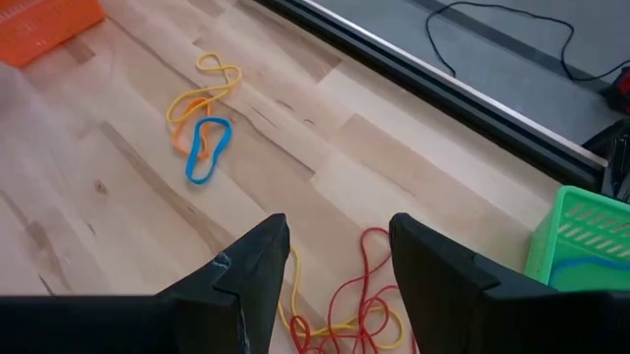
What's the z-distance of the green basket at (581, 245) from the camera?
24.0 centimeters
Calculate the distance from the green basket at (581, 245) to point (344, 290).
18.3 centimeters
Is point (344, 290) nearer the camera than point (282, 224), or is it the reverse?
point (282, 224)
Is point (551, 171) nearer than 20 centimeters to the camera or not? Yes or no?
no
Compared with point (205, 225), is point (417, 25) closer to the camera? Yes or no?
no
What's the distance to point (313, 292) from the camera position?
25.1 centimeters
